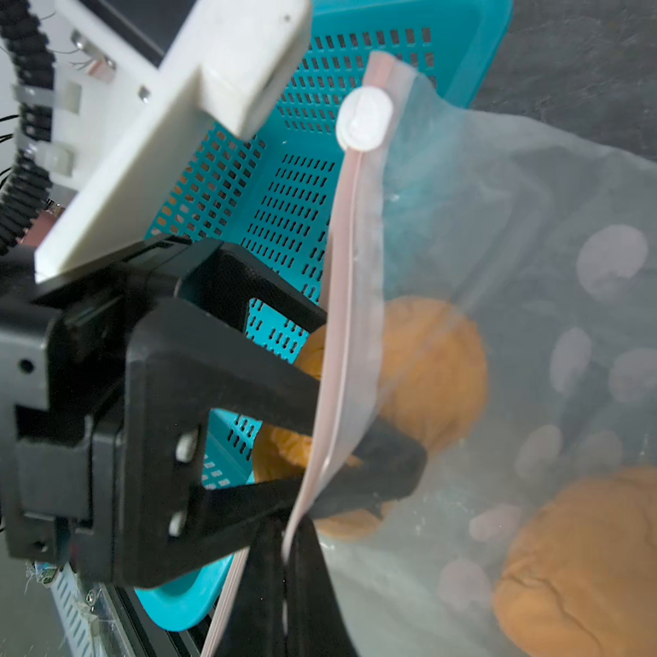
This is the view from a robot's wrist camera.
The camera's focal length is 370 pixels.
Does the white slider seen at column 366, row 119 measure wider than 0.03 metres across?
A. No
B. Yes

A.

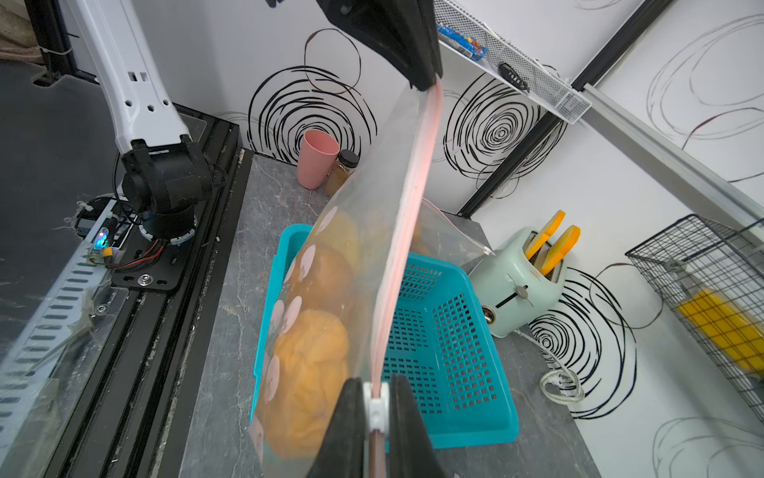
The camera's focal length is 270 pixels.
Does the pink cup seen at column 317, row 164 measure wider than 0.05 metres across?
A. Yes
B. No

A.

